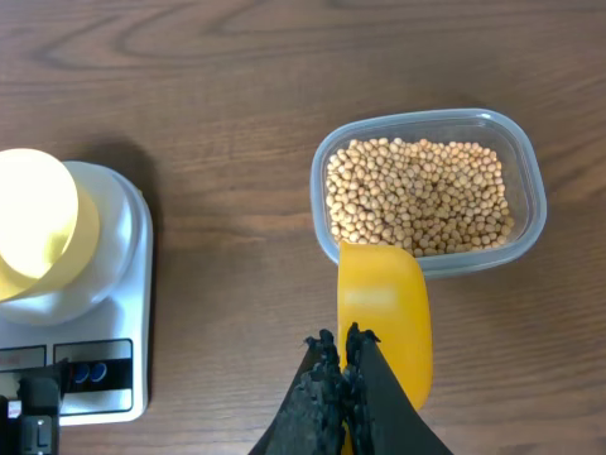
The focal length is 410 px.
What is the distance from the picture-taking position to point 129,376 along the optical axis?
331mm

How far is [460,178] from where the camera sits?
1.031 feet

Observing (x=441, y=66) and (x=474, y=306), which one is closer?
(x=474, y=306)

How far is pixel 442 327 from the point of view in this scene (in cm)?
32.2

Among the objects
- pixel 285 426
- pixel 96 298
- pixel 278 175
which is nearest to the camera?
pixel 285 426

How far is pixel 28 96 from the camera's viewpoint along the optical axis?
0.46 m

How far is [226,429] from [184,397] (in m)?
0.04

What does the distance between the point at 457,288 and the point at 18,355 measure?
1.189ft

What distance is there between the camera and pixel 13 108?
0.46 meters

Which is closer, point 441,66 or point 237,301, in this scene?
point 237,301

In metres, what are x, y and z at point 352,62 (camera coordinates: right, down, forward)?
(0.051, -0.167, 0.411)

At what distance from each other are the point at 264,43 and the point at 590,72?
326 mm

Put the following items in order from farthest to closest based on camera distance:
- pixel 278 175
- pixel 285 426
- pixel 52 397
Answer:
pixel 278 175
pixel 52 397
pixel 285 426

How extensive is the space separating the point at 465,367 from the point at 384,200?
0.477 feet

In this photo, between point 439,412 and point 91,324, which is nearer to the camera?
point 439,412

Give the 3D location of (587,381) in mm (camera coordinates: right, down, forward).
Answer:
(215, 116, 293)

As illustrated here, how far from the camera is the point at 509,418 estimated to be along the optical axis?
0.965 ft

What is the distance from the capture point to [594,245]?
322 mm

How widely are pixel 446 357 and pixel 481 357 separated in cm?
2.7

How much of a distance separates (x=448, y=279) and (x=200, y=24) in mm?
373

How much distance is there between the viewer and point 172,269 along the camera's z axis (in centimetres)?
37.1

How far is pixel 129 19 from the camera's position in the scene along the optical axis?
1.544 ft

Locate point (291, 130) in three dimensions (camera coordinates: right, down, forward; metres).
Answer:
(-0.011, -0.093, 0.396)
